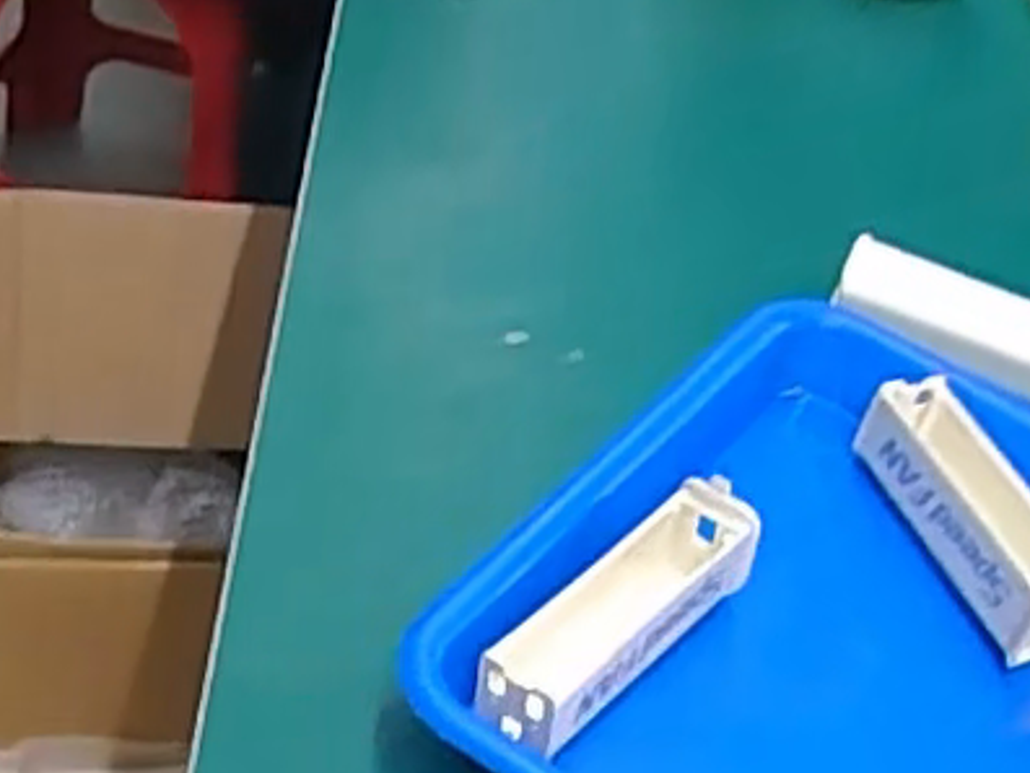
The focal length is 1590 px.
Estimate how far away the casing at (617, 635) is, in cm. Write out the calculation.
Edge pixels: (492, 726), (742, 499)
Real size ≈ 9.7 cm
Size in the image = √((742 − 492)² + (726 − 499)²) = 338 px
Distance = focal length × real size / size in the image = 1590 × 9.7 / 338 = 45.6 cm
